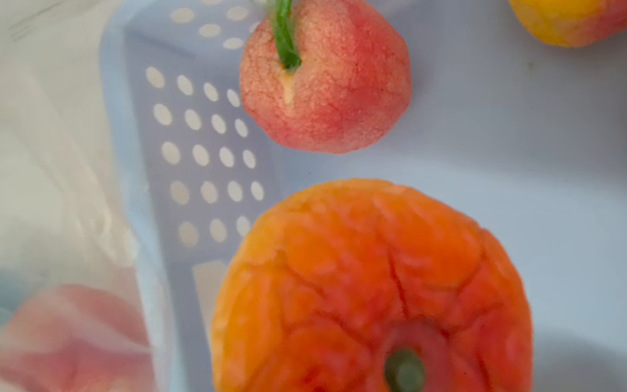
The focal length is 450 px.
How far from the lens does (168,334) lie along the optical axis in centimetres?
15.4

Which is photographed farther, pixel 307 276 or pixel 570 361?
pixel 570 361

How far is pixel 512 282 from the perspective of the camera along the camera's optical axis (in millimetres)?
69

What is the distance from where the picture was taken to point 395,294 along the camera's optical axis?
0.209 ft

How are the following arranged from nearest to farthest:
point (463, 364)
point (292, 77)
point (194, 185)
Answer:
1. point (463, 364)
2. point (292, 77)
3. point (194, 185)

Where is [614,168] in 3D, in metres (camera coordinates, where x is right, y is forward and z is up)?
(0.111, 0.153, 0.009)

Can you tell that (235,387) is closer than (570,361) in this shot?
Yes

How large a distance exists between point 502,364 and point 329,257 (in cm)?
2.9

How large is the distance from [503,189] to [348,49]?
8.1cm

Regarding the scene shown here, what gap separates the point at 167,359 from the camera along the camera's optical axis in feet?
0.50

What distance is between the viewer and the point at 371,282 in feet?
0.21

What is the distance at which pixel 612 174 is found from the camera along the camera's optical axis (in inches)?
6.02

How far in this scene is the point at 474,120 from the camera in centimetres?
17.8

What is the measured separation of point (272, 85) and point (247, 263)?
0.351ft

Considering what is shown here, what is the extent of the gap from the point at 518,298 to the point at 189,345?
4.62 inches

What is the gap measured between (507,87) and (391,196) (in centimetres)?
12.6

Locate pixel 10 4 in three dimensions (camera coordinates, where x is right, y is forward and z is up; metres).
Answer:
(-0.215, 0.338, 0.130)

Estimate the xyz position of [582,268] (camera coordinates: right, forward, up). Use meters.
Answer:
(0.101, 0.159, -0.025)

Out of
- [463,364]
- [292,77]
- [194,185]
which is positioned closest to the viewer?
[463,364]

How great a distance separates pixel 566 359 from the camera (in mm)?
163

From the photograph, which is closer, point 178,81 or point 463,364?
point 463,364

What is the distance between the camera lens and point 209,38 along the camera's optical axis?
0.19 metres
